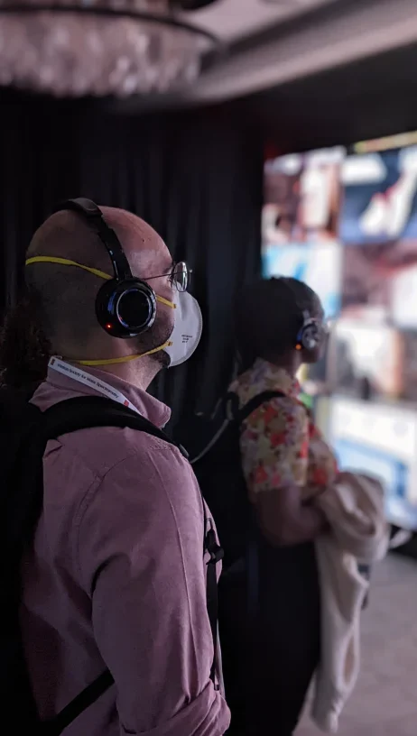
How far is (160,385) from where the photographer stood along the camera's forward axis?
0.82m

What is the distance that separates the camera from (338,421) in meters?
3.35

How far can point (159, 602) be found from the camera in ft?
2.11

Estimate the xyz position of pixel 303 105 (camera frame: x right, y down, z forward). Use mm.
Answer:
(462, -1271, 3193)

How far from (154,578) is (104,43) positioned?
186 centimetres

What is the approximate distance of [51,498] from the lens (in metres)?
0.67

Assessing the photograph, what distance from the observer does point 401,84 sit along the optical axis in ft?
9.36

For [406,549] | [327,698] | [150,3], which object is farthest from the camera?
[406,549]

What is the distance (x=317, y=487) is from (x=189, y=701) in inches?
29.6

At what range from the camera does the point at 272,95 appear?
3.26 meters

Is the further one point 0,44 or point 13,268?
point 0,44

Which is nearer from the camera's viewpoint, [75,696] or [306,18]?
[75,696]

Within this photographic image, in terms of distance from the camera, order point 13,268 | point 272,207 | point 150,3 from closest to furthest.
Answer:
1. point 13,268
2. point 150,3
3. point 272,207

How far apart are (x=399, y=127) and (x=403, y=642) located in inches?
85.2

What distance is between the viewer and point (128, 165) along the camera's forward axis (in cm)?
215

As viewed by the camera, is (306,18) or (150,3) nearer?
(150,3)

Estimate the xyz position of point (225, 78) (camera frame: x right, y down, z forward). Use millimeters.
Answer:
(85, -1482, 3363)

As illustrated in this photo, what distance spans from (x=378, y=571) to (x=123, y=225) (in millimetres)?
2808

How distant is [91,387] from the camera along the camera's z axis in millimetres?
734

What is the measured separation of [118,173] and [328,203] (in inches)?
60.0

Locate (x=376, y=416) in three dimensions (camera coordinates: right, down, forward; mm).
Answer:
(807, 232, 3158)

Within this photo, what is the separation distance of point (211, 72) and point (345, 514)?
2.77m

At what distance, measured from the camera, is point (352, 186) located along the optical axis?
3.16m
